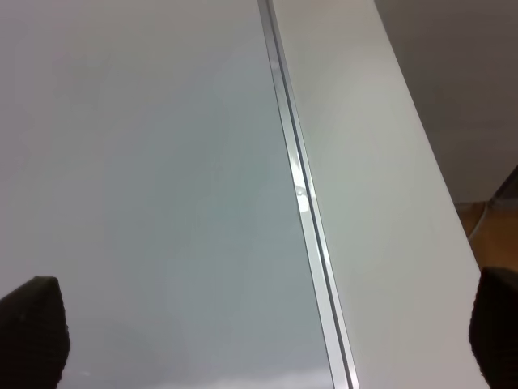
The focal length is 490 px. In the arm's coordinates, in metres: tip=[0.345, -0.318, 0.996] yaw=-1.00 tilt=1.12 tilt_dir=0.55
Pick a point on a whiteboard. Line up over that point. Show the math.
Whiteboard: pixel (129, 162)
Going straight down, the gripper lands: below the picture
Error right in the picture ~ -0.103 m
Error up in the picture ~ 0.269 m
Picture right, in the arm's axes = (cos(yaw), sin(yaw)) = (cos(-1.00), sin(-1.00)) = (0.540, -0.841)
Picture up, in the arm's axes = (-sin(yaw), cos(yaw)) = (0.841, 0.540)
Move = error right * picture right + error up * picture up = -0.103 * (0.540, -0.841) + 0.269 * (0.841, 0.540) = (0.171, 0.232) m
New position = tip + move = (0.345, -0.318) + (0.171, 0.232) = (0.516, -0.086) m
Distance to move = sqrt(0.171**2 + 0.232**2) = 0.288 m
Lined up before the move (within 0.02 m)? 0.288 >= 0.02, so no
